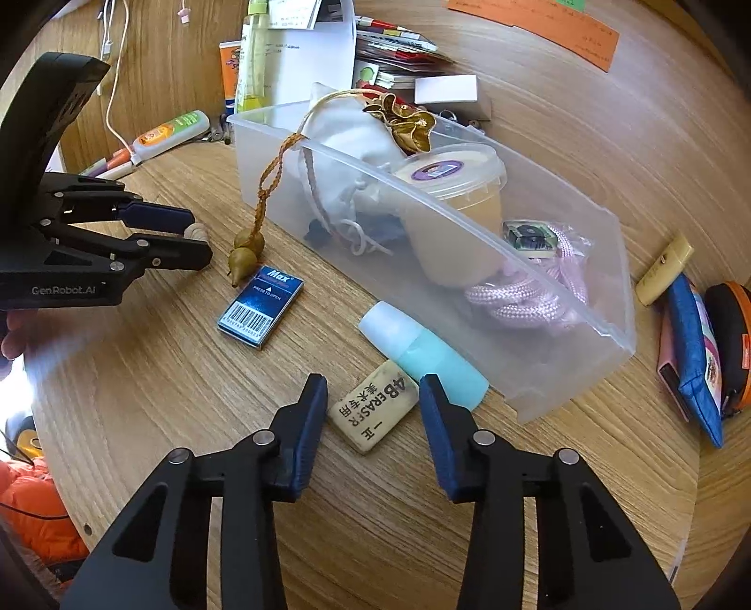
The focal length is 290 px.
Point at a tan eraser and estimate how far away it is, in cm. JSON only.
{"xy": [374, 407], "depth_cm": 12.3}
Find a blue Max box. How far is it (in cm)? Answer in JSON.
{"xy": [251, 316], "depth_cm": 13.7}
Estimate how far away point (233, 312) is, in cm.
13.7
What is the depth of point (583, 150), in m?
0.229
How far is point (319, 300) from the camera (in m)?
0.161
